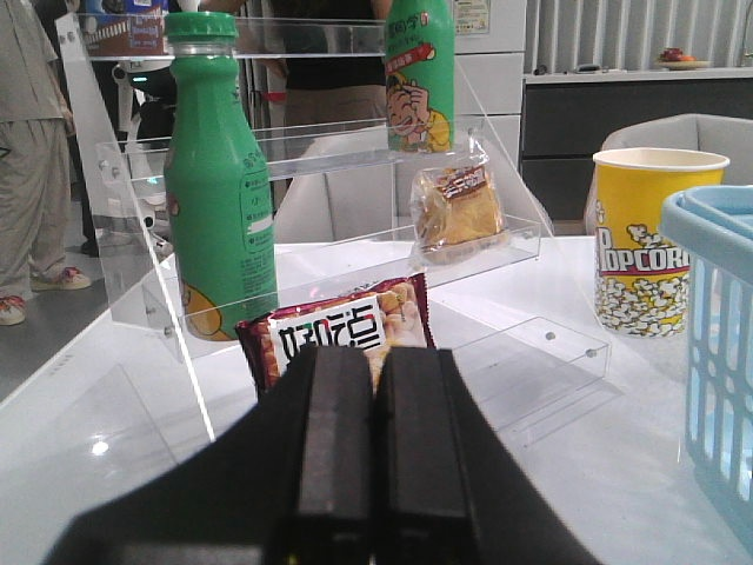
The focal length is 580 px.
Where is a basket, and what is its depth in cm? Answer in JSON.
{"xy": [707, 220], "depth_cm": 31.8}
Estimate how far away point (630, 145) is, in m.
1.116
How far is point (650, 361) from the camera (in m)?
0.546
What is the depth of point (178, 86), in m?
0.350
